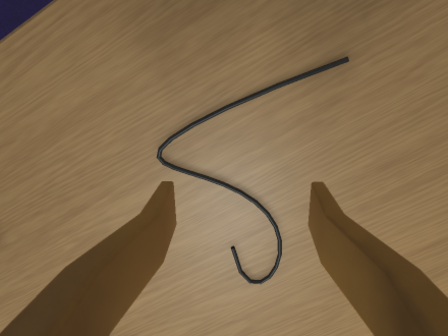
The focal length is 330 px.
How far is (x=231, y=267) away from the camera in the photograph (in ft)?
0.861

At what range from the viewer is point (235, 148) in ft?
0.716

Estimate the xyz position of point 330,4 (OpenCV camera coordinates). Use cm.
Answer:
(6.1, -9.3, 17.5)

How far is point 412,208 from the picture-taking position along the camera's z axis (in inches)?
9.03

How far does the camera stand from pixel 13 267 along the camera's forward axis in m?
0.276

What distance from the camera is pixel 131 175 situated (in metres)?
0.233

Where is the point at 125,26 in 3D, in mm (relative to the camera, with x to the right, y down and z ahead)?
(-58, -83, 189)

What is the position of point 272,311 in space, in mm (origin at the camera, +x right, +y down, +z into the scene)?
(41, 118, 280)

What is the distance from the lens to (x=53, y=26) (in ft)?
0.630

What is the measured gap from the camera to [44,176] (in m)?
0.238

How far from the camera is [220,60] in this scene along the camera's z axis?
0.194 m

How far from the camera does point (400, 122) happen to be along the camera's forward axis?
0.664 feet
